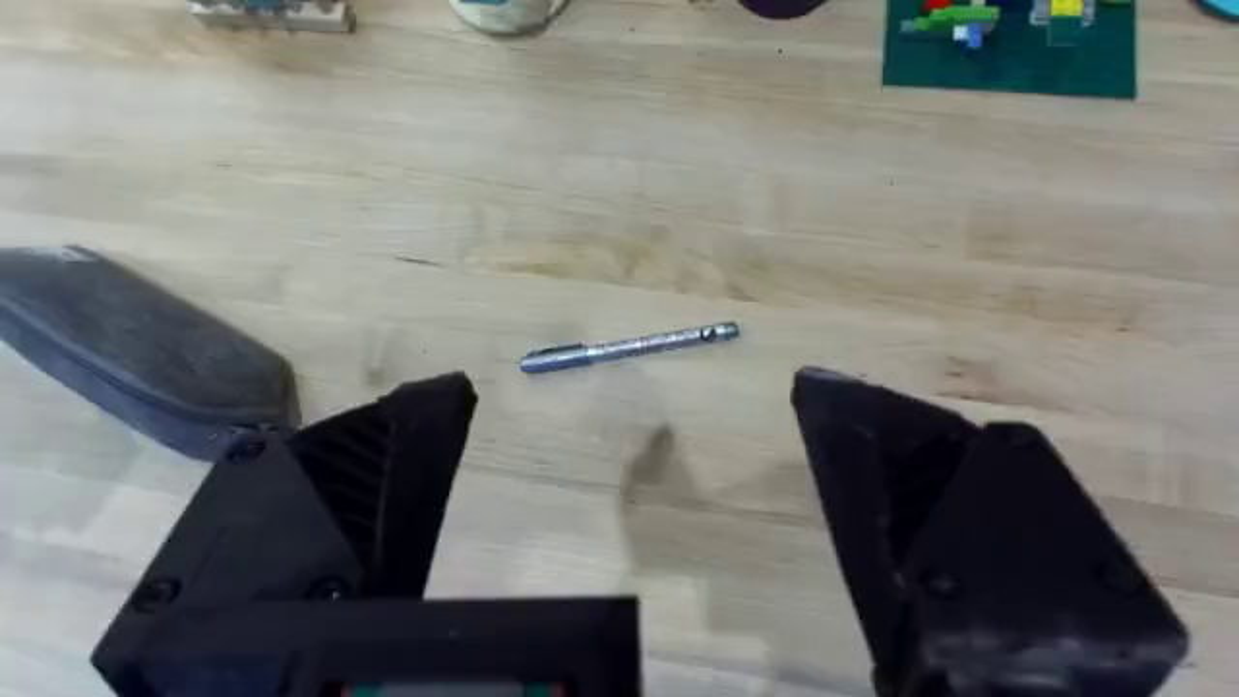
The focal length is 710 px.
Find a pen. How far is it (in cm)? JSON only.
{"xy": [632, 349], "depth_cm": 45.7}
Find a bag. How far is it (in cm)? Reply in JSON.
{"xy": [136, 349], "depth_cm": 41.1}
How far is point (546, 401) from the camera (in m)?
0.461
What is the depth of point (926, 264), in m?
0.453
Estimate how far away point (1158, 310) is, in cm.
43.1
